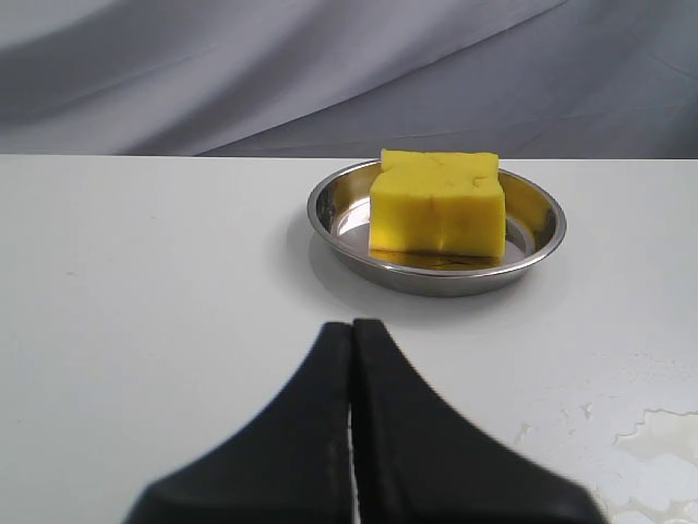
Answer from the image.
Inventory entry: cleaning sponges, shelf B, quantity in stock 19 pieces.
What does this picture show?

It shows a yellow sponge-like block in a round metal dish on a white table, with a dark gripper in the foreground.

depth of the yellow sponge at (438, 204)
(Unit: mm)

456 mm.

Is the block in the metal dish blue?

No, it's yellow.

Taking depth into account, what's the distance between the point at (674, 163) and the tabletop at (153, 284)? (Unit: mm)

600 mm.

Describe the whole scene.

A shallow, shiny metal dish holding a yellow sponge-like block sits near the far edge of a white table. Dark gripper jaws reach in from the bottom of the view, and grey fabric hangs behind the table. Part of the white surface at the lower right looks wet or marked.

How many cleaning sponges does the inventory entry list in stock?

The entry lists 19 pieces in stock.

